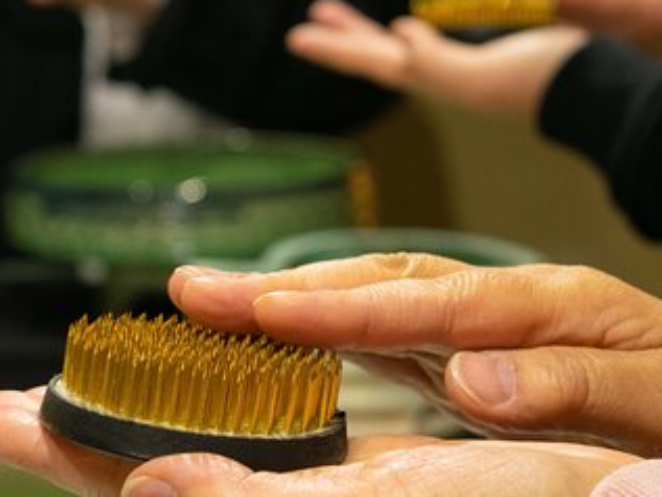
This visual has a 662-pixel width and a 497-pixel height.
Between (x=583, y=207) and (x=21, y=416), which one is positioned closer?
(x=21, y=416)

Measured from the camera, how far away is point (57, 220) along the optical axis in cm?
101

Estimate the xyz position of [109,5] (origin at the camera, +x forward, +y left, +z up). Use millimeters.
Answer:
(1259, 187, 206)

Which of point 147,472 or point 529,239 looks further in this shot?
point 529,239

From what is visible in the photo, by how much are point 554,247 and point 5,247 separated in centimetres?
51

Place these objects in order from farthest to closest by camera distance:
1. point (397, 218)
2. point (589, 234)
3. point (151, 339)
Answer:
1. point (397, 218)
2. point (589, 234)
3. point (151, 339)

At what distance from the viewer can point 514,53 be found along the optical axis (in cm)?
92

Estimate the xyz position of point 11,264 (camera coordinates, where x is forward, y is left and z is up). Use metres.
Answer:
(1.25, 0.27, -0.01)

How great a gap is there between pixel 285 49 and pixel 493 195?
36 cm

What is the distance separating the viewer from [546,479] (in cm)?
41

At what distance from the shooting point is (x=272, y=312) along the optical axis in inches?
17.5

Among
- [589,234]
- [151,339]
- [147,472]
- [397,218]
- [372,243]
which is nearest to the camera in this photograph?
[147,472]

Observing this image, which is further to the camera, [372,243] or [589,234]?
[589,234]

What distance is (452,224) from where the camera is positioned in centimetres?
169

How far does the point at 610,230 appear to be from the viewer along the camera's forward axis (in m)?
1.22

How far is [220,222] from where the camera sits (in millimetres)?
995

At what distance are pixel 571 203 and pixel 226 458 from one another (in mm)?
1113

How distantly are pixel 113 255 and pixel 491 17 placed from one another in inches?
11.6

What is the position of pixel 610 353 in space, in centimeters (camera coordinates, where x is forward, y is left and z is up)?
(46, -8, -3)

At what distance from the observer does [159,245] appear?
0.99m

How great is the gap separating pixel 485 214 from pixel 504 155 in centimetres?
7

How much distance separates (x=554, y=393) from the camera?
44cm

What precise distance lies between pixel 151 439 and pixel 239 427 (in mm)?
30
